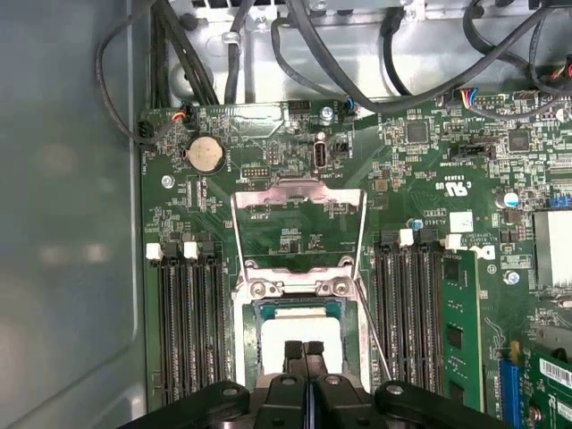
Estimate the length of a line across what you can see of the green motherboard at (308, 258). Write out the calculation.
Physical span ≈ 21.8 cm
Edges: (147, 258), (537, 258)
Span in the image = 537 − 147 = 390 px
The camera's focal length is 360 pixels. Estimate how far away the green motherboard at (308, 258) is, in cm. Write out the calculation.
Distance from the camera = focal length × physical span ÷ span in the image = 360 × 21.8 ÷ 390 = 20.1 cm
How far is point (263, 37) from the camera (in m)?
0.225
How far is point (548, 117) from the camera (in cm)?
20.2
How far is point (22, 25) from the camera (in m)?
0.121
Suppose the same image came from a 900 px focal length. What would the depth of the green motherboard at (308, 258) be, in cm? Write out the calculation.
Distance from the camera = focal length × physical span ÷ span in the image = 900 × 21.8 ÷ 390 = 50.3 cm
